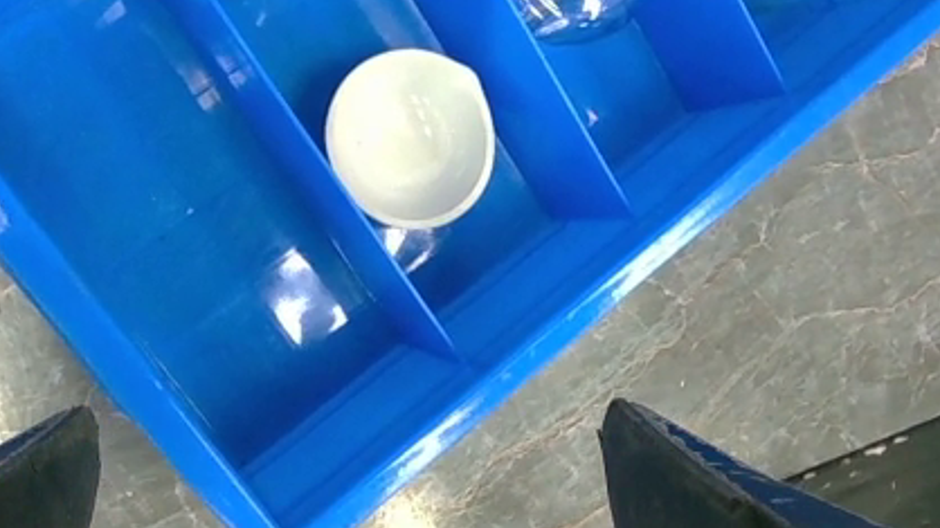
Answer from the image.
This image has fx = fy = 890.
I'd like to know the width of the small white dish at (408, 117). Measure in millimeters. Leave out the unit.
64
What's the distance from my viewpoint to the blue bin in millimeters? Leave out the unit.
312
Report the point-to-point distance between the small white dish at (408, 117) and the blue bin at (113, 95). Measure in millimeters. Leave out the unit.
106
